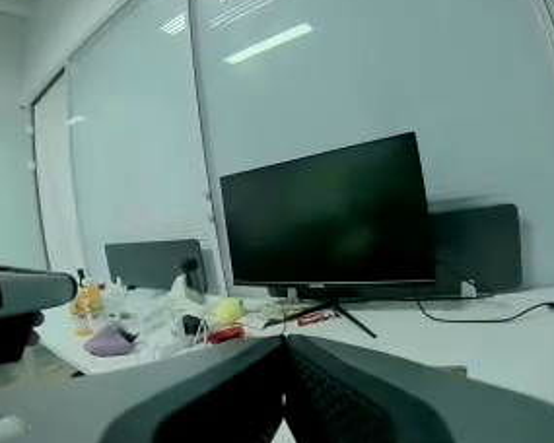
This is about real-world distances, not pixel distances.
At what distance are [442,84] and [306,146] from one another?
45.0cm

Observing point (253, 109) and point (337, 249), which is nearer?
point (337, 249)

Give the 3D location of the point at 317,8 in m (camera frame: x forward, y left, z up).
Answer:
(0.813, -0.126, 0.692)

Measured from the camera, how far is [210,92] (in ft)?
3.54

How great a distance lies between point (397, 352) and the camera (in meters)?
0.57

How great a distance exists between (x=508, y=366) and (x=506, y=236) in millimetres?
354

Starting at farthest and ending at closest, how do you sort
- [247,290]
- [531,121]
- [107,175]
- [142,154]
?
[107,175] → [142,154] → [247,290] → [531,121]

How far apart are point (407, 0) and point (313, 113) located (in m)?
0.45

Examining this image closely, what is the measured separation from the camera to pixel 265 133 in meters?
0.99

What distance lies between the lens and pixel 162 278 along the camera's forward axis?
4.352 ft

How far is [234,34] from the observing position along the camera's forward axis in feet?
3.23

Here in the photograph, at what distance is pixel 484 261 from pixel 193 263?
903mm

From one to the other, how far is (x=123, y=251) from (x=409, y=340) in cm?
140.9

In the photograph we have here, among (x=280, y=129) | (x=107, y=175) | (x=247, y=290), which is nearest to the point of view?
(x=280, y=129)

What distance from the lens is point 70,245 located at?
6.487ft

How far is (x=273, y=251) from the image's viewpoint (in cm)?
84.5

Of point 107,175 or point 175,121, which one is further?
point 107,175

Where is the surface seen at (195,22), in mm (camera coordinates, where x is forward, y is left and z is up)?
(1068, 356, 833)

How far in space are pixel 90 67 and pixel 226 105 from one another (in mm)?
1192

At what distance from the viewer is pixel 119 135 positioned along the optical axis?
1.42 m

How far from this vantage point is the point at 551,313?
49.8 centimetres

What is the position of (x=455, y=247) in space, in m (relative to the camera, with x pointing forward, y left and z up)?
(0.699, -0.469, -0.075)

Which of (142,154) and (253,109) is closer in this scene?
(253,109)
